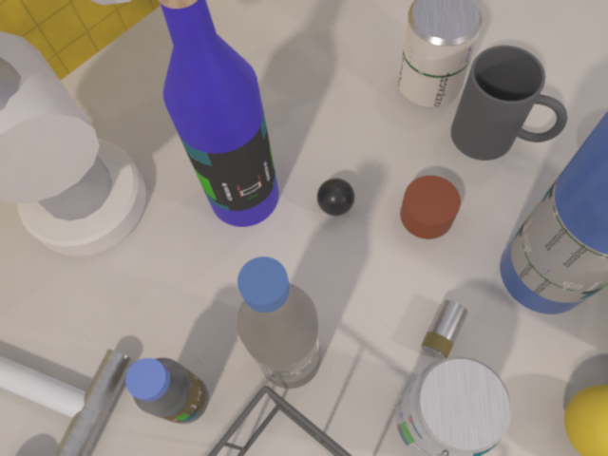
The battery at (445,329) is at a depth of 52.1cm.
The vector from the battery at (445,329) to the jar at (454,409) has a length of 13.4cm.
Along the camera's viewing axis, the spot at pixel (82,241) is 56.7cm out.
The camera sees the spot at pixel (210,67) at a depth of 40.0cm.
